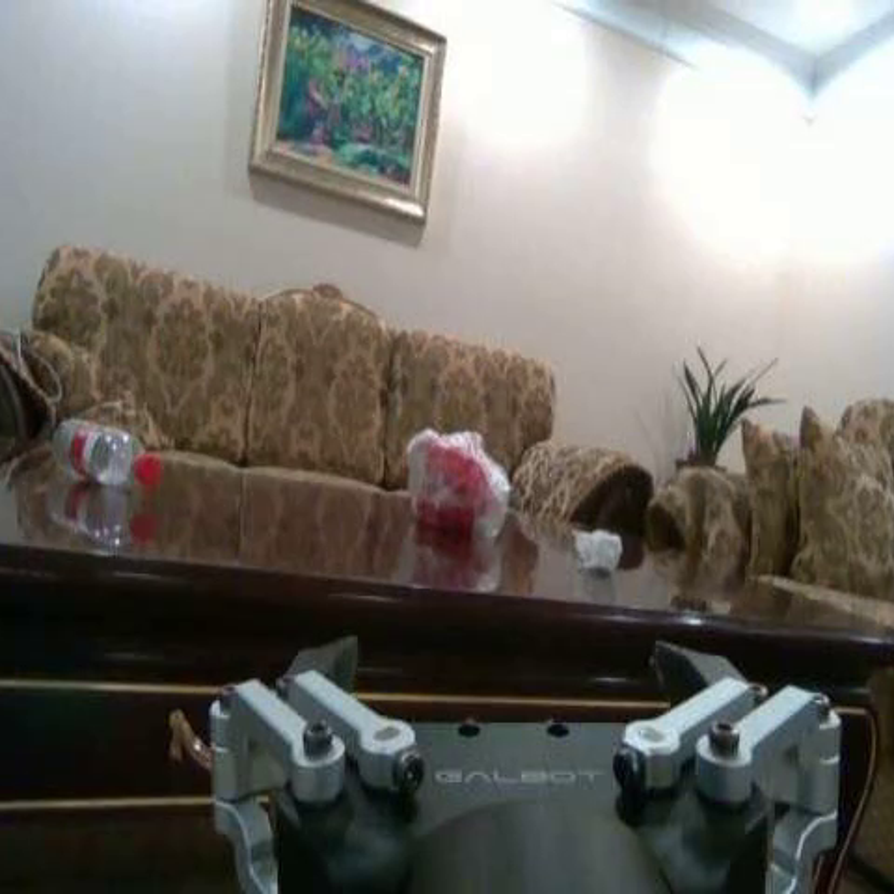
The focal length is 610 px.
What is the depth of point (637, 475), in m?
2.138
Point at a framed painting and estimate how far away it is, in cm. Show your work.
Position in the image: (345, 95)
Opposite edges: (257, 97), (437, 117)
Size in the image = √((437 − 257)² + (117 − 97)²) = 181 px
Physical size ≈ 79.5 cm
Depth = focal length × physical size ÷ size in the image = 610 × 79.5 ÷ 181 = 267.9 cm
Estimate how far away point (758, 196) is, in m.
3.507
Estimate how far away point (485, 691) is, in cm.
76.5
